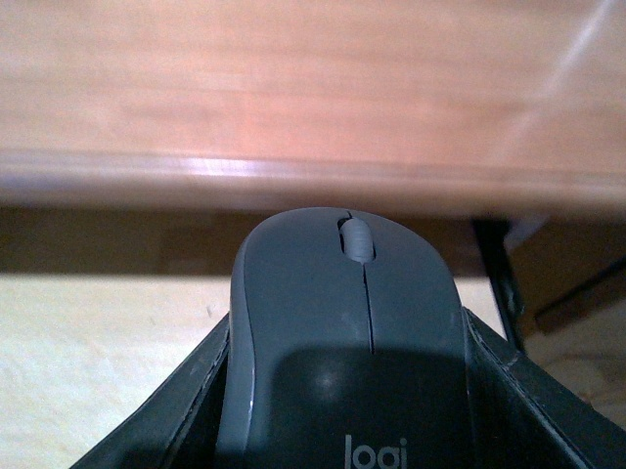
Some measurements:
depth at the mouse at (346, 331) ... 3.1in.
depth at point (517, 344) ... 7.2in.
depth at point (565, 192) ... 5.6in.
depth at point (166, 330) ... 7.0in.
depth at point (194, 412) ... 2.6in.
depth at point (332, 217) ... 4.1in.
